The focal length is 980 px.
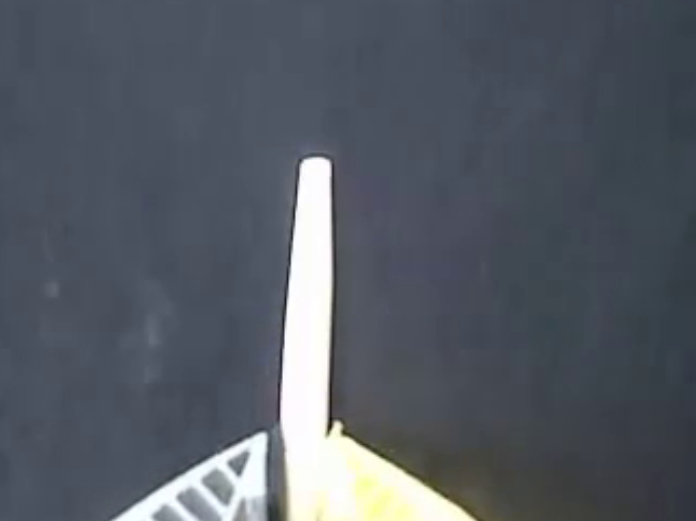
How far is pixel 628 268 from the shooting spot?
0.395 ft

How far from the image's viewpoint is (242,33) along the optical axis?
0.394ft

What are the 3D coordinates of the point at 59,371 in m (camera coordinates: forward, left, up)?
(0.118, 0.035, -0.013)

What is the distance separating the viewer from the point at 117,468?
0.385ft

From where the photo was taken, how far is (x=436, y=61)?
12.0cm

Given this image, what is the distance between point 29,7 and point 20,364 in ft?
0.141

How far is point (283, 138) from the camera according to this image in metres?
0.120

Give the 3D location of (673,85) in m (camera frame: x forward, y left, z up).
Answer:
(0.122, -0.040, 0.021)

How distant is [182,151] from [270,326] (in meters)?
0.024

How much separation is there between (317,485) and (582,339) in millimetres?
37

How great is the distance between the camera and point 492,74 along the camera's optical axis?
0.396 feet

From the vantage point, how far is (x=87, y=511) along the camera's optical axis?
117 millimetres

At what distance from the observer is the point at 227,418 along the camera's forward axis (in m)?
0.118

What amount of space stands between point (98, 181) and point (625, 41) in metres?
0.066

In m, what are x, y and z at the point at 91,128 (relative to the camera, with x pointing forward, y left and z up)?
(0.119, 0.031, 0.016)

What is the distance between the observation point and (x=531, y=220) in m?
0.120

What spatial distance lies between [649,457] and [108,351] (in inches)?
2.65

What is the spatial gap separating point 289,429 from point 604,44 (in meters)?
0.061
